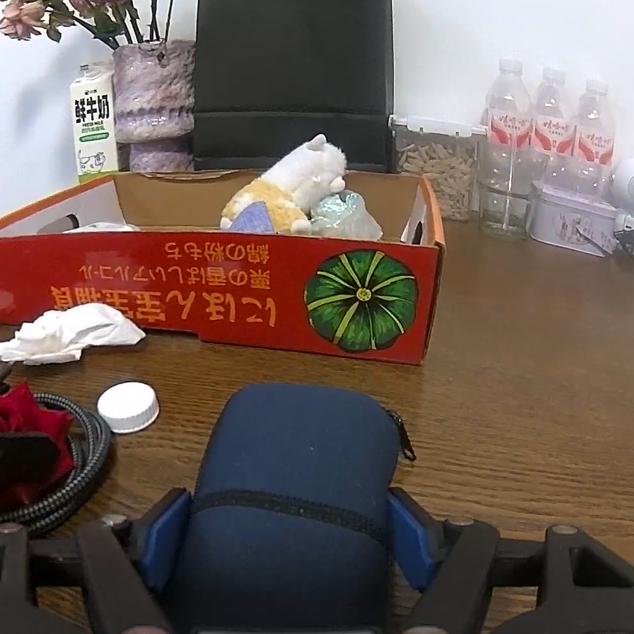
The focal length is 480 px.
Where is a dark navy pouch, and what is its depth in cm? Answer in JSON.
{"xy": [288, 532], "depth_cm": 11.7}
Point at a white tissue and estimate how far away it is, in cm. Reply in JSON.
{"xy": [59, 337], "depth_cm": 25.9}
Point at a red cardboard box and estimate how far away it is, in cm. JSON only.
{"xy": [363, 300], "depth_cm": 24.5}
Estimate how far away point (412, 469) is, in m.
0.197
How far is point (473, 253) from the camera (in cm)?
43.6
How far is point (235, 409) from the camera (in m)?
0.160
